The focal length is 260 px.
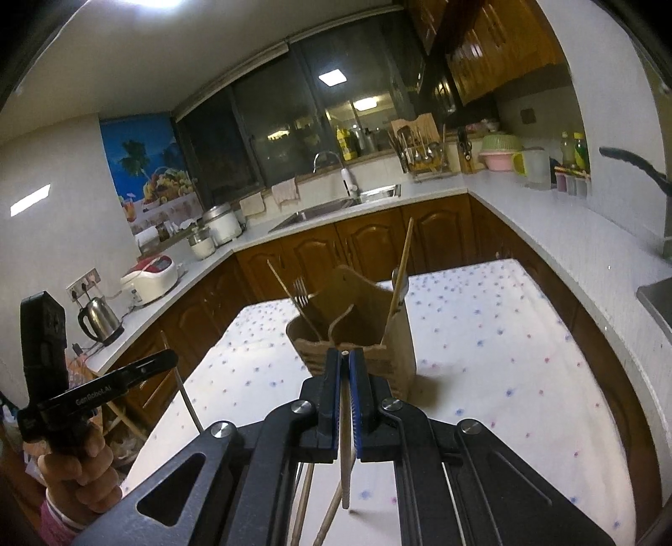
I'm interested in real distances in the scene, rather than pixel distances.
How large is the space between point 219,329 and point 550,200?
165.9cm

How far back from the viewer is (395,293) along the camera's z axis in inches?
10.79

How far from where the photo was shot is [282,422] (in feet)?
0.22

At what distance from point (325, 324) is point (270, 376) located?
0.18 metres

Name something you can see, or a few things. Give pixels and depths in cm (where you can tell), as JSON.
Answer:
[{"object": "wooden chopstick", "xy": [344, 453]}, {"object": "kettle", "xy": [99, 321]}, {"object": "dotted tablecloth", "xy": [504, 357], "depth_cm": 31.5}, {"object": "fork", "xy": [300, 290]}, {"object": "wooden utensil holder", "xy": [357, 327], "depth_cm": 33.3}, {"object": "rice cooker", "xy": [150, 278], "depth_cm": 102.0}]

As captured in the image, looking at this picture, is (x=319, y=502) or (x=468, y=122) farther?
(x=468, y=122)

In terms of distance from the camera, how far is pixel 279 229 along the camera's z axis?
1.47 m

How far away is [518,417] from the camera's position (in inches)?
9.00

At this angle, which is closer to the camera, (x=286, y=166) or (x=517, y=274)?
(x=517, y=274)

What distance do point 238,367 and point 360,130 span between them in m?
1.67

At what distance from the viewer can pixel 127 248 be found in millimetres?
1255

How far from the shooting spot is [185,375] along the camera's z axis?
3.439ft

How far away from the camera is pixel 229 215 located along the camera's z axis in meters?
1.75

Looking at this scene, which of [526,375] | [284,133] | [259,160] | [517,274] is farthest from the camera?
[259,160]

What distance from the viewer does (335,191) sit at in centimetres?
173.5

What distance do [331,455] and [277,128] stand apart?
2.20 meters

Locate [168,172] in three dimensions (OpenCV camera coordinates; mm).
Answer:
(-1511, -1018, 1727)

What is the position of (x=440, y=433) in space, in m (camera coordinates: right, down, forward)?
(0.029, 0.043, 0.063)
